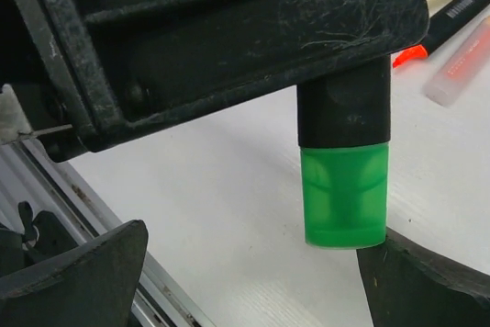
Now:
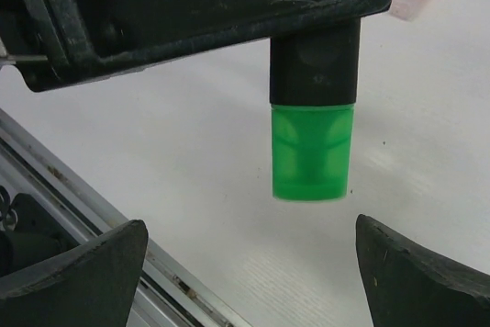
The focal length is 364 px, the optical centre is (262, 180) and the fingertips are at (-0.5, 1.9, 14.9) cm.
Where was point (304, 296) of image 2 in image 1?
out of view
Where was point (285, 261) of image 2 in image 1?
[303, 319]
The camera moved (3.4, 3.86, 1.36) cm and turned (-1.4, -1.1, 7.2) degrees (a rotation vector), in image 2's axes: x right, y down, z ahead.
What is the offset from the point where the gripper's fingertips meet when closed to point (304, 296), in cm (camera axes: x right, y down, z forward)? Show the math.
Same point in image 1: out of view, so can't triangulate
Depth by eye ~ 27.8 cm
Right of the camera = (x - centre x) * depth / focal length = (304 - 262) * 27.8 / 364 = 3.2 cm
Down from the camera = (y - centre y) * depth / focal length = (296 - 180) * 27.8 / 364 = 8.9 cm
Offset = (right, down, depth) - fingertips = (3.2, 8.9, 27.8) - (-0.5, 1.9, 14.9) = (3.7, 7.0, 12.9) cm
Would closing now pinch that exact spot? no
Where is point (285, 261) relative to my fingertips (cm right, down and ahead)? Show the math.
Same point in image 1: (303, 319)
Lens distortion: small
Corrected for the turn = (303, 319) rotated by (1.4, 1.1, -7.2) degrees = (326, 303)
Disparity in y = 303 - 261 = 42 px
Pixels from centre = 303 - 180 = 123 px
Depth = (focal length * move down - pixels from centre * move ahead) / disparity = (364 * 3.86 - 123 * 1.36) / 42 = (1405.04 - 167.28) / 42 = 1237.76 / 42 = 29.5 cm
Right of the camera = (x - centre x) * depth / focal length = (285 - 262) * 29.5 / 364 = 1.9 cm
Down from the camera = (y - centre y) * depth / focal length = (261 - 180) * 29.5 / 364 = 6.6 cm
Offset = (right, down, depth) - fingertips = (1.9, 6.6, 29.5) - (-0.5, 1.9, 14.9) = (2.4, 4.7, 14.6) cm
Would closing now pinch that exact spot? no
